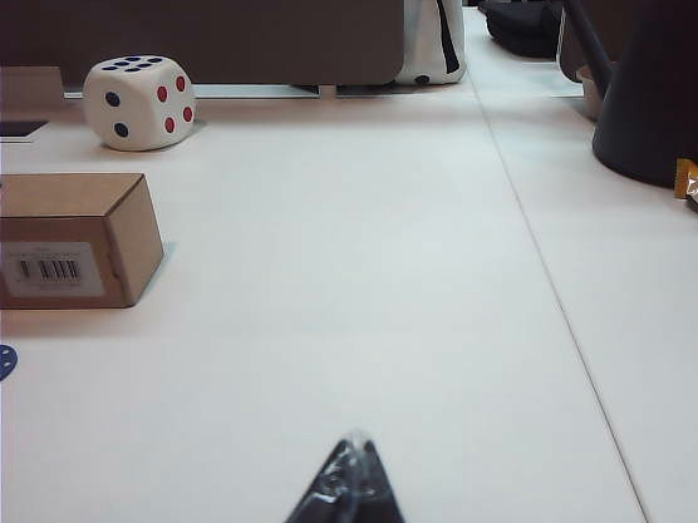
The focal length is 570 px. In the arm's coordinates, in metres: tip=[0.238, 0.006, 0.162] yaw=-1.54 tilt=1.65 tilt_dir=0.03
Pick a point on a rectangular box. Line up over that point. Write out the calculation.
Rectangular box: pixel (75, 242)
Spot straight below the gripper: below the picture
Gap right in the picture ≈ -0.198 m
Gap up in the picture ≈ 0.230 m
Picture right, in the arm's axes = (cos(yaw), sin(yaw)) = (cos(-1.54), sin(-1.54)) = (0.031, -1.000)
Picture up, in the arm's axes = (-sin(yaw), cos(yaw)) = (1.000, 0.031)
Move = gap right * picture right + gap up * picture up = -0.198 * (0.031, -1.000) + 0.230 * (1.000, 0.031) = (0.224, 0.205) m
New position = tip + move = (0.238, 0.006) + (0.224, 0.205) = (0.462, 0.211) m
Length of the move = sqrt(0.224^2 + 0.205^2) = 0.304 m
Lined up already (within 0.02 m)? 0.304 >= 0.02, so no
